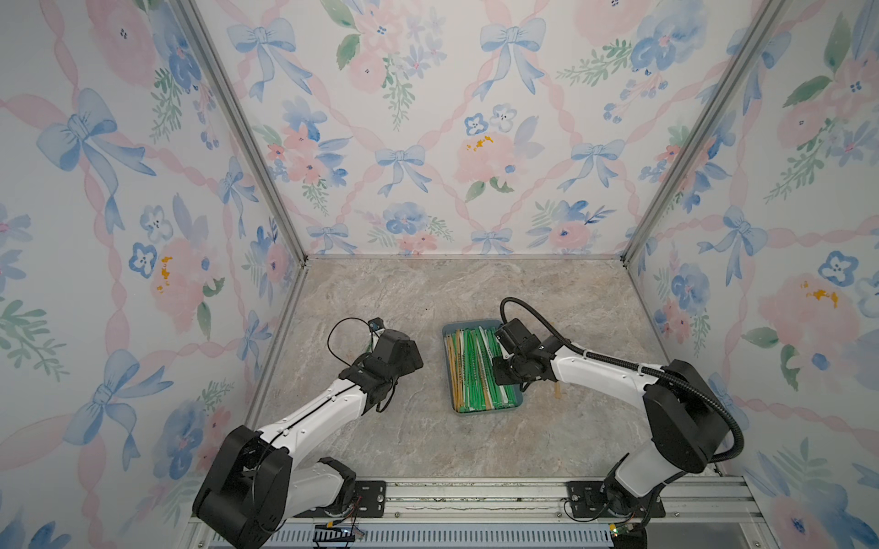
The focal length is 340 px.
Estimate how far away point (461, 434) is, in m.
0.852
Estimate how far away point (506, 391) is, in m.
0.902
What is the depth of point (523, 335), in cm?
72.2
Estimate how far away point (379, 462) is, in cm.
81.1
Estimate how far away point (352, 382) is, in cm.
60.4
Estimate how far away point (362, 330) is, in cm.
103.9
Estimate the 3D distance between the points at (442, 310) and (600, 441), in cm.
55.8
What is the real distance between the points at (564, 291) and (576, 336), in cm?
17.6
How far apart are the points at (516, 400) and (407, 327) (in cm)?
38.2
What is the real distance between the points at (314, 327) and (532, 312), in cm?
68.9
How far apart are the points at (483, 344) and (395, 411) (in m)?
0.305
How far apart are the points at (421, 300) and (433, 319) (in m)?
0.087
